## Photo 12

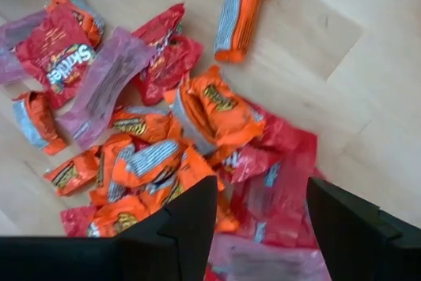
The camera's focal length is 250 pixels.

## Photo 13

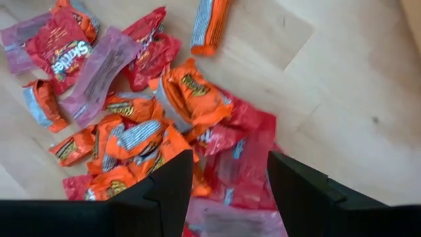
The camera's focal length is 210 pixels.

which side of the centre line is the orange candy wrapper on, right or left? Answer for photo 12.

left

